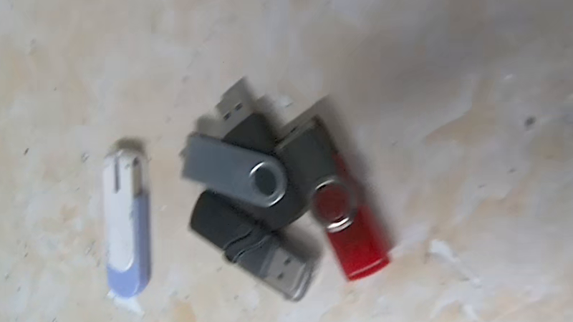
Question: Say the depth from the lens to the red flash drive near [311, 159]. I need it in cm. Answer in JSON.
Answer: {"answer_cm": 16.7}

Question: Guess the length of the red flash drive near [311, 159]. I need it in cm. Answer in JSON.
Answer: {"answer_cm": 5.5}

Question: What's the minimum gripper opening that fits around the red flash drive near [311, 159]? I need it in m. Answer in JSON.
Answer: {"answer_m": 0.018}

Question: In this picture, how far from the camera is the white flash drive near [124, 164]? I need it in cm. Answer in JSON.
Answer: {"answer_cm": 20.0}

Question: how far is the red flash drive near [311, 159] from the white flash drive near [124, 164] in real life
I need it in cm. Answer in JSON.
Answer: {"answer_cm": 8.2}

